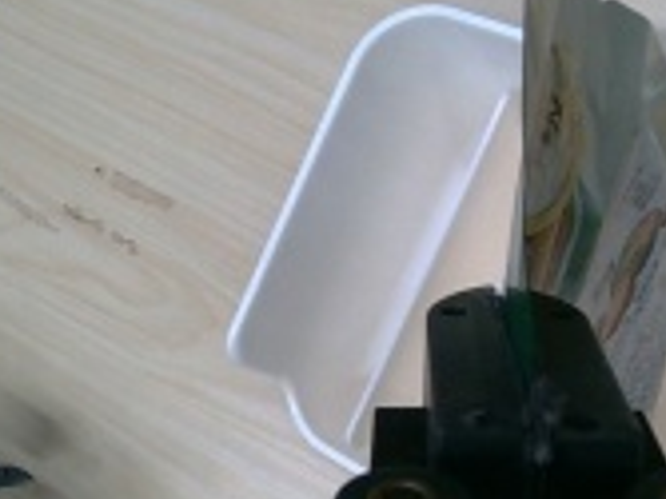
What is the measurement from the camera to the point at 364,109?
0.898 ft

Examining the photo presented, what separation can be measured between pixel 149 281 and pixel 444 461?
0.334 meters

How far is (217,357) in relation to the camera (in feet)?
1.233

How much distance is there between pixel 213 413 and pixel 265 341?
107mm

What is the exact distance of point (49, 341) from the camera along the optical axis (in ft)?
1.372

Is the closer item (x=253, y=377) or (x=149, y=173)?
(x=253, y=377)

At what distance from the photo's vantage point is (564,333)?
9.8cm

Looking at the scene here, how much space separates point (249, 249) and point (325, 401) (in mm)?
96

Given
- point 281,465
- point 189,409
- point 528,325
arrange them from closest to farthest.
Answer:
1. point 528,325
2. point 281,465
3. point 189,409

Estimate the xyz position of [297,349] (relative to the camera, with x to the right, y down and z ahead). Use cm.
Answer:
(-1.1, 3.4, 29.2)

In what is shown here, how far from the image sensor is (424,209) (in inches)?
12.66

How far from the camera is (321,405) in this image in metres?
0.302

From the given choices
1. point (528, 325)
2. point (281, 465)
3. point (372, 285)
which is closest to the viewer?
point (528, 325)

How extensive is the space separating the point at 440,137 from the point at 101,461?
213 millimetres

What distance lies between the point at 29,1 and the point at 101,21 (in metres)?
0.051

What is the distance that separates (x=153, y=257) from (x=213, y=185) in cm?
4.3

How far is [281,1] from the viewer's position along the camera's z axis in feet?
1.284

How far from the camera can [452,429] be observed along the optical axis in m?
0.078

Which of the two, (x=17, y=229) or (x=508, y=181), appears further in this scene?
(x=17, y=229)

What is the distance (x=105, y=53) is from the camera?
432mm

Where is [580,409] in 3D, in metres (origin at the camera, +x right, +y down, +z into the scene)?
(0.023, 0.015, 0.079)

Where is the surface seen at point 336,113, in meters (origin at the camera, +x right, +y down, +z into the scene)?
(0.002, -0.041, 0.265)
